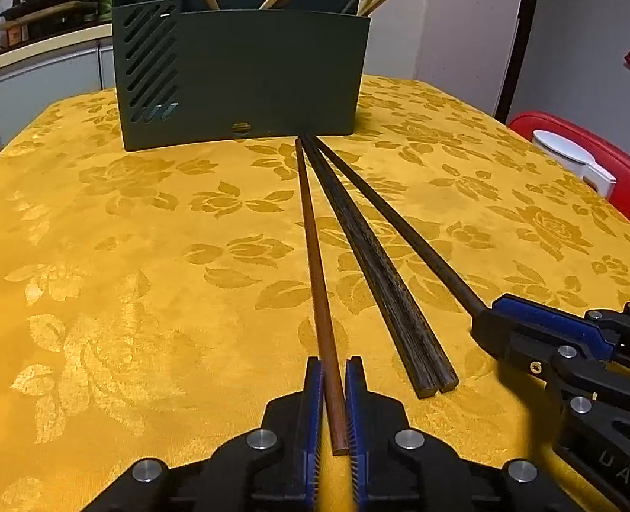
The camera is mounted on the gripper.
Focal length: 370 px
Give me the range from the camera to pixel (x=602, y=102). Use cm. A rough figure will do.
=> Somewhere near 135 centimeters.
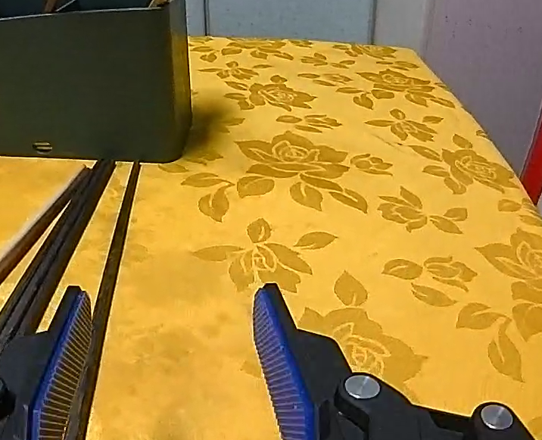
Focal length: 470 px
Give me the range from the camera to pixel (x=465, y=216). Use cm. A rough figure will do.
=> Somewhere near 30 centimeters.
